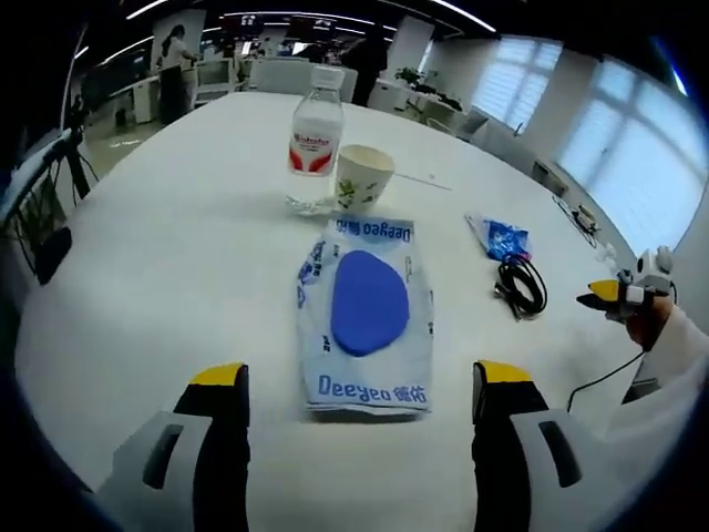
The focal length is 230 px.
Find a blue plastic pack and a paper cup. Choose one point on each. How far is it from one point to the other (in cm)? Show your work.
Blue plastic pack: at (501, 238), depth ≈ 36.2 cm
Paper cup: at (366, 169), depth ≈ 24.4 cm
Offset across the image ≈ 25.1 cm
Depth offset = 36.2 - 24.4 = 11.8 cm
Total distance = √(offset across the image² + depth offset²) = √(25.1² + 11.8²) = 27.7 cm
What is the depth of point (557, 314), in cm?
30.8
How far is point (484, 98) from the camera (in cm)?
285.7
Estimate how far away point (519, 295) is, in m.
0.27
